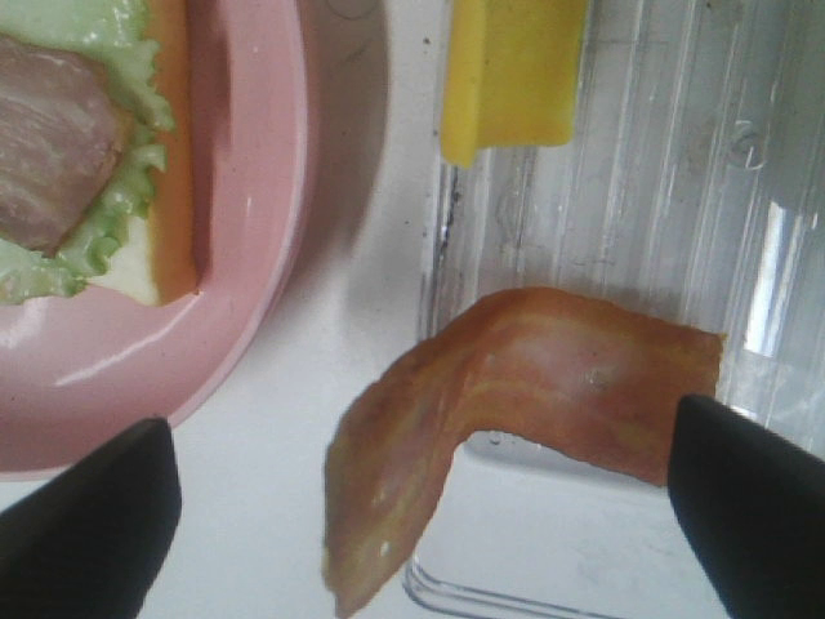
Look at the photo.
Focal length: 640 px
Query: Determine if the sandwich sits right or left of the bacon strip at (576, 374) in the picture.
Result: left
Query: To end up at the bacon strip, should the plate at (93, 361) be nudged left or right?
Result: right
Query: Looking at the photo, should the gripper move up or down to decrease its distance from the sandwich?
Result: up
Query: The plate at (93, 361) remains still. In the picture, must the sandwich travel down or up to get to it?
Result: down
